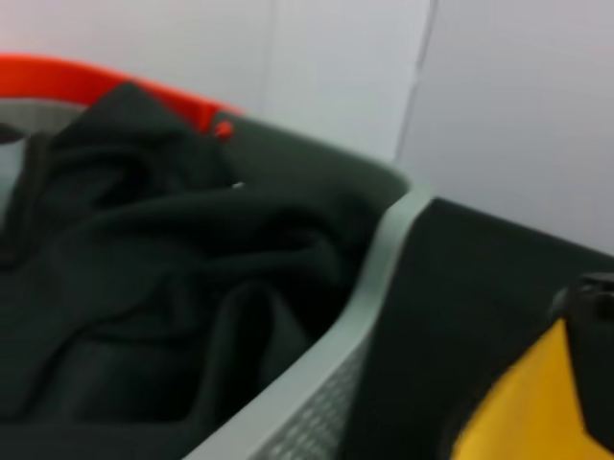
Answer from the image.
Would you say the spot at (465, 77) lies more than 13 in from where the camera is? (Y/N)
Y.
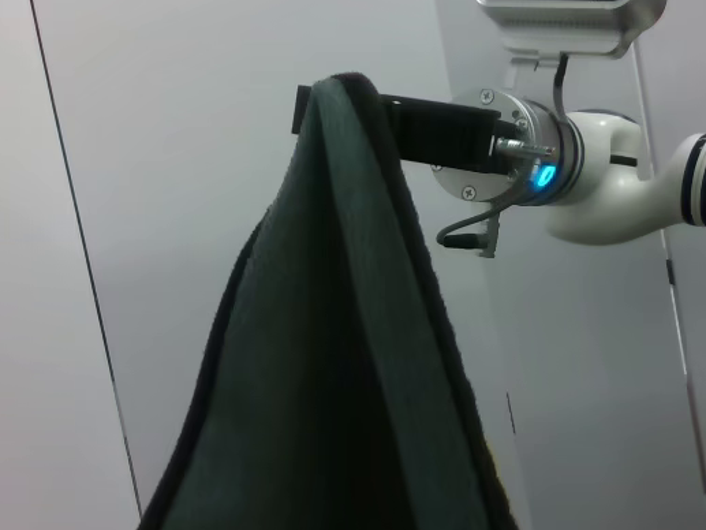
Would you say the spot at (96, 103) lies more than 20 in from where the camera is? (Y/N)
Y.
